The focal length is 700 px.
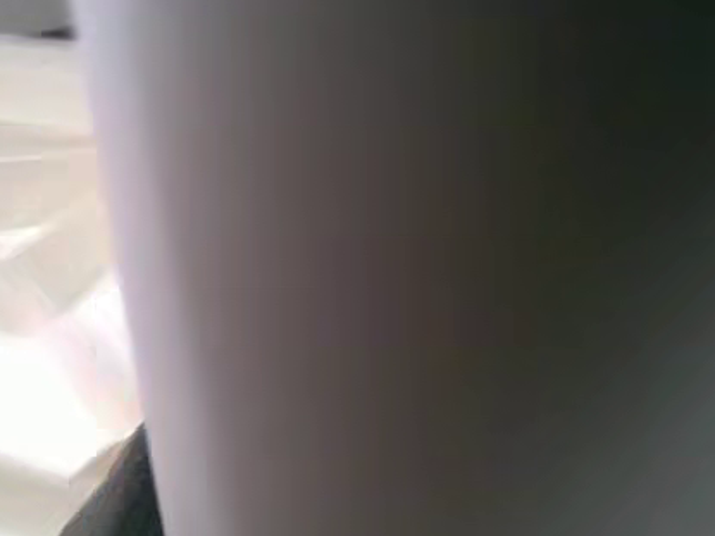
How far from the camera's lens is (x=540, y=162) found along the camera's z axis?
0.047 m

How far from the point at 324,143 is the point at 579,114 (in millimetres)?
17

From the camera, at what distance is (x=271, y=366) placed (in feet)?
0.188

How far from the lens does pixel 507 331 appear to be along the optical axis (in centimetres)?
5.1

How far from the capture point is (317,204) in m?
0.051

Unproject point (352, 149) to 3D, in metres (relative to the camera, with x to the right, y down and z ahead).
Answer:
(0.000, -0.008, 0.049)

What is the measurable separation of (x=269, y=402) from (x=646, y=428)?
0.030 meters

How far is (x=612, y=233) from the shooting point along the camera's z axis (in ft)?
0.158

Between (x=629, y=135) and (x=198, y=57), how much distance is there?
3.0 cm

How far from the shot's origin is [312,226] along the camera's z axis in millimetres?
52

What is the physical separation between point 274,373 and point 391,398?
1.0 centimetres

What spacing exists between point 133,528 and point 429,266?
3.7 cm

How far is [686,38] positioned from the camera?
4.5 cm

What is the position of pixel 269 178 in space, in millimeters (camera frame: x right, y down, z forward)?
(-7, -7, 52)

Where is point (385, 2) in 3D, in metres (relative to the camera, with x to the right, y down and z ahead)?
(0.002, -0.017, 0.046)

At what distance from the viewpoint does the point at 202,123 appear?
5.3 cm

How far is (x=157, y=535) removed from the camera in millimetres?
62

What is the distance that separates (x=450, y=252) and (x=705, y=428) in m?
0.027
